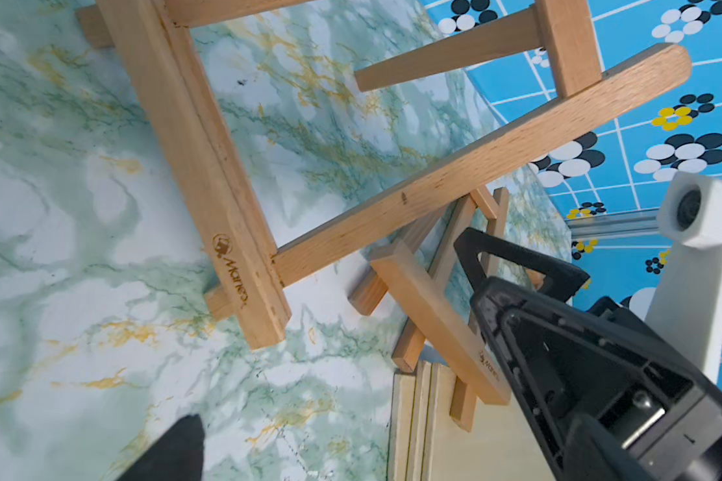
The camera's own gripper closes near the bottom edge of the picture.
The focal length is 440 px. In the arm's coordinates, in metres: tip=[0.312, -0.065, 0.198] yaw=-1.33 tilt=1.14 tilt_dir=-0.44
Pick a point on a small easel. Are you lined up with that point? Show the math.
Small easel: at (141, 17)
Where the gripper would land, going straight down: (50, 392)
Offset right in the image ≈ -0.015 m, ignoring height (the point only appears right of the landing spot because of the viewpoint)
Offset up in the image ≈ 0.153 m
Image right, in the arm's axes = (cos(yaw), sin(yaw)) = (cos(-1.33), sin(-1.33)) = (0.238, -0.971)
Image up, in the arm's axes = (-sin(yaw), cos(yaw)) = (0.971, 0.238)
Move = offset right · image right + offset up · image up = -0.015 · (0.238, -0.971) + 0.153 · (0.971, 0.238) = (0.145, 0.051) m
Target = tip + move = (0.312, -0.065) + (0.145, 0.051) = (0.457, -0.014) m
Length of the move = √(0.145² + 0.051²) = 0.154 m
Lined up (within 0.02 m)? 0.154 ≥ 0.02, so no
